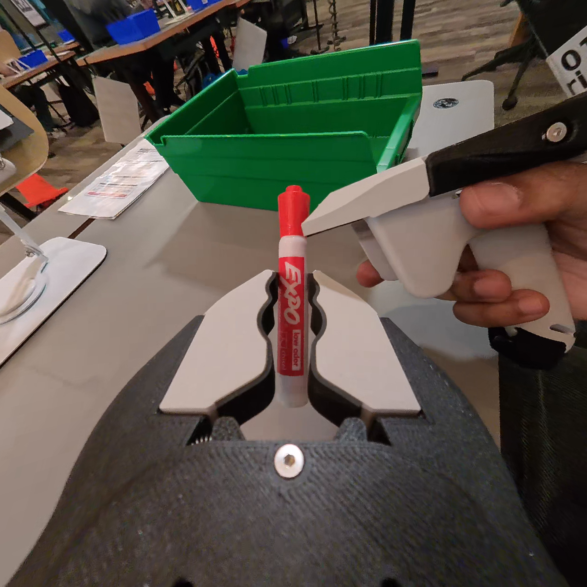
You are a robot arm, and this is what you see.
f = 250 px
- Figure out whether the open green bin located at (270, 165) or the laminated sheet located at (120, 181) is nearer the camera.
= open green bin
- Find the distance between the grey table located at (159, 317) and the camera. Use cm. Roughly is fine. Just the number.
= 27
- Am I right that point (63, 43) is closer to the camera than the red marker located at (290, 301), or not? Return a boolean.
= false
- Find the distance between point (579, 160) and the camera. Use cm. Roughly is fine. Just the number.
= 9
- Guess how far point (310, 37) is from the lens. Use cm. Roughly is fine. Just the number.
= 353
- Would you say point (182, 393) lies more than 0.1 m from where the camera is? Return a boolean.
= false
